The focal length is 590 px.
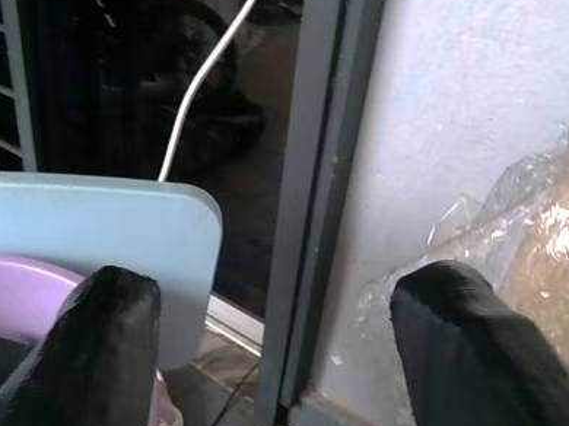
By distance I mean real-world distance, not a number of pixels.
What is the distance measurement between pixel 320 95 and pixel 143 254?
0.370 meters

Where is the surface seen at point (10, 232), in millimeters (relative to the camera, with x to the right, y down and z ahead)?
(-242, 17, 507)

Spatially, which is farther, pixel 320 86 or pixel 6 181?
pixel 320 86

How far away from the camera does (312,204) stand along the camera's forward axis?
871 millimetres

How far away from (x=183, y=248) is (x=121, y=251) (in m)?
0.055

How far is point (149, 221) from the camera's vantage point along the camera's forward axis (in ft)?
1.697

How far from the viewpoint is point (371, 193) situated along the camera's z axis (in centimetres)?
86.2

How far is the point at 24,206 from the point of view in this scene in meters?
0.502

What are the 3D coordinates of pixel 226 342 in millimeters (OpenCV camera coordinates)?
(-129, 287, 1301)

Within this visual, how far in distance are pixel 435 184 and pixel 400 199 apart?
0.179 ft

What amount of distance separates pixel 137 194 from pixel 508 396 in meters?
0.469

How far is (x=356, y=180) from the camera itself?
86.5 centimetres

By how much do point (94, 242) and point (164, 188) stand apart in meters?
0.080

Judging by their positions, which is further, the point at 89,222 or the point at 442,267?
the point at 89,222

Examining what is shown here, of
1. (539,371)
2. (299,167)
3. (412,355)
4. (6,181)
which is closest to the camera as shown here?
(539,371)

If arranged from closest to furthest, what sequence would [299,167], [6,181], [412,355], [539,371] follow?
[539,371]
[412,355]
[6,181]
[299,167]

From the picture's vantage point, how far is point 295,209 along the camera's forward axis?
881 millimetres

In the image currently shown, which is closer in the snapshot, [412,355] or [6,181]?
[412,355]

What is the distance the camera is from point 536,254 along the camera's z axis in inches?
7.13

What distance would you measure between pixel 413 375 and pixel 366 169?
30.16 inches

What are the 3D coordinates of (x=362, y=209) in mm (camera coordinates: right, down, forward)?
(111, -4, 876)

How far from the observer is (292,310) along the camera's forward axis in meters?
0.951

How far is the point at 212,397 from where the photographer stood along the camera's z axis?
1.169m
